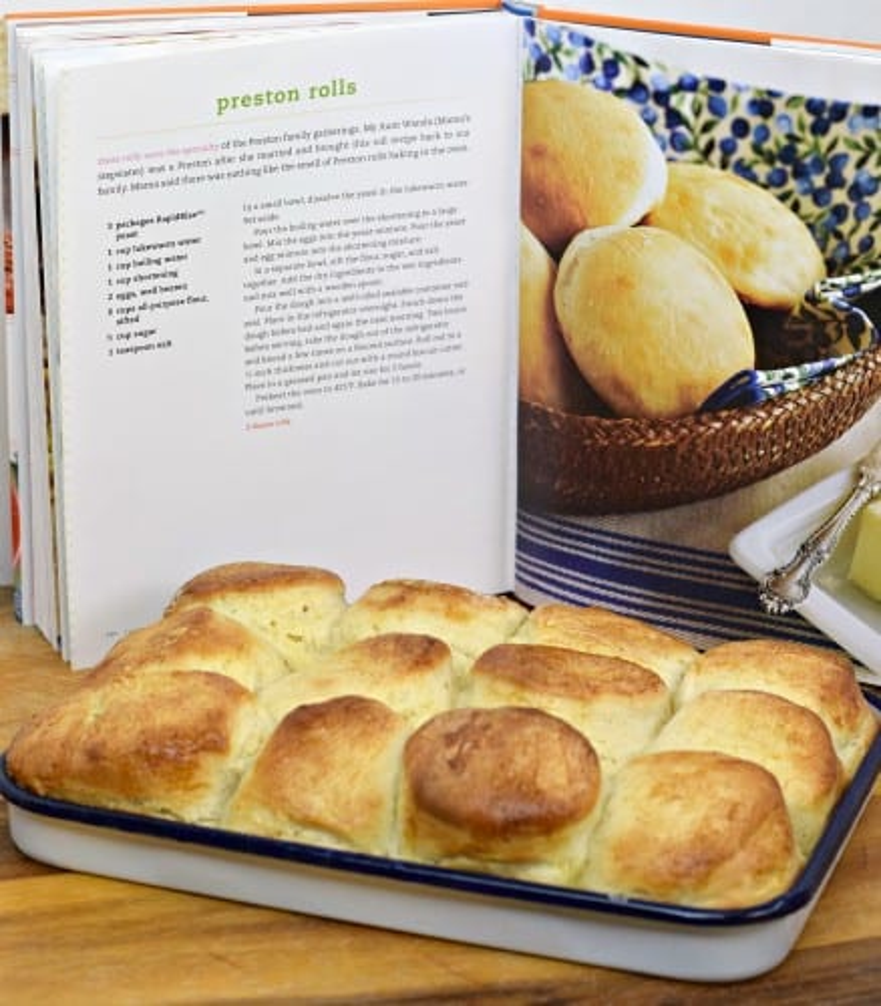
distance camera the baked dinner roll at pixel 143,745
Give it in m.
1.025 meters
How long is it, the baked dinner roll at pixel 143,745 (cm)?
8.5 centimeters
